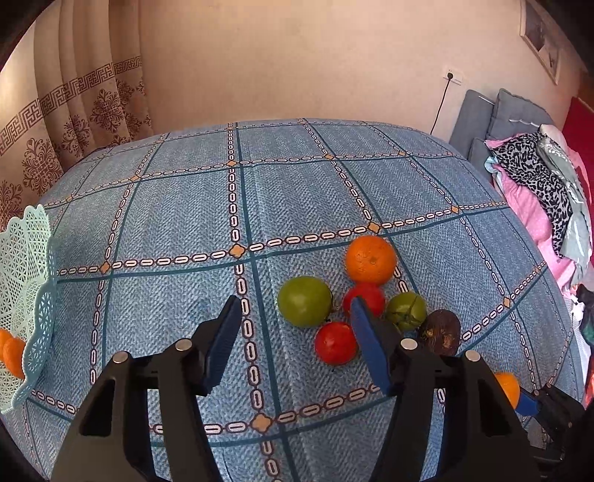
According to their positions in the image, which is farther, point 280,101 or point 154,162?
point 280,101

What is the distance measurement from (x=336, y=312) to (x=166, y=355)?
0.392 feet

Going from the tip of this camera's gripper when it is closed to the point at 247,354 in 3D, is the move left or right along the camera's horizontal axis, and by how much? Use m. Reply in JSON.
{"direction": "left", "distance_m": 0.030}

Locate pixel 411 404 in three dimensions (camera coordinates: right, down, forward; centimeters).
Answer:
(3.3, 4.6, 4.6)

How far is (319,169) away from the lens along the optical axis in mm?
264

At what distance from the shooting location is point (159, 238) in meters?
0.18

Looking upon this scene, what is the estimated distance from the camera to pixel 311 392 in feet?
0.39

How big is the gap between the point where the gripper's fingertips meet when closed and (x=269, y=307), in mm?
32

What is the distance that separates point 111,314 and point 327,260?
182 mm

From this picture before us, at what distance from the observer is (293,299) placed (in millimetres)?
132

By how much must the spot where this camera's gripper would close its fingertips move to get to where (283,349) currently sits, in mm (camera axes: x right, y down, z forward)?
(-7, 35, 8)

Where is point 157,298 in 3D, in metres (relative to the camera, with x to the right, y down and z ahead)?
(-0.102, 0.041, 0.146)

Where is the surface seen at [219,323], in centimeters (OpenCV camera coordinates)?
(-3.1, 3.3, 8.5)

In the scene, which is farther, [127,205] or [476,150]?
[476,150]

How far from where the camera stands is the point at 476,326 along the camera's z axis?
14.6 centimetres

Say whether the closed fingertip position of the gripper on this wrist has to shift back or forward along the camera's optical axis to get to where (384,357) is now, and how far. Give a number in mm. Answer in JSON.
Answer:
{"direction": "back", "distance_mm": 60}

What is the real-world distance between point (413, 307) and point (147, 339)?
0.18 meters

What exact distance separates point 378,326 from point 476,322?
0.15 metres

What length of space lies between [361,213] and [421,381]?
180 mm

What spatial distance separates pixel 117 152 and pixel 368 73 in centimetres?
103.8

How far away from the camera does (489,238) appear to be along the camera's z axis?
0.21m

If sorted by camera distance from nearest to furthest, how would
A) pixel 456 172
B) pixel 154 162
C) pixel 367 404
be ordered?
pixel 367 404 → pixel 154 162 → pixel 456 172

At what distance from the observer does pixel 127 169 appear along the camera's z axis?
240 millimetres

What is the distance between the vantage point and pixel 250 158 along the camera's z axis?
0.27 meters

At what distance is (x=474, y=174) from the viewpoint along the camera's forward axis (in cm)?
30.5

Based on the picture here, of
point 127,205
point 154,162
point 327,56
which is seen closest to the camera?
point 127,205

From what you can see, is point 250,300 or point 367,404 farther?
point 250,300
